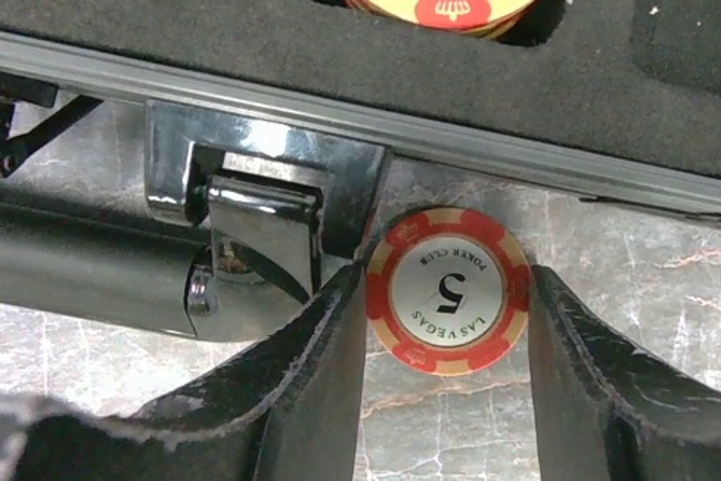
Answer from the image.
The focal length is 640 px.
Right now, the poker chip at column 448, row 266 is 0.006 metres from the gripper tips.
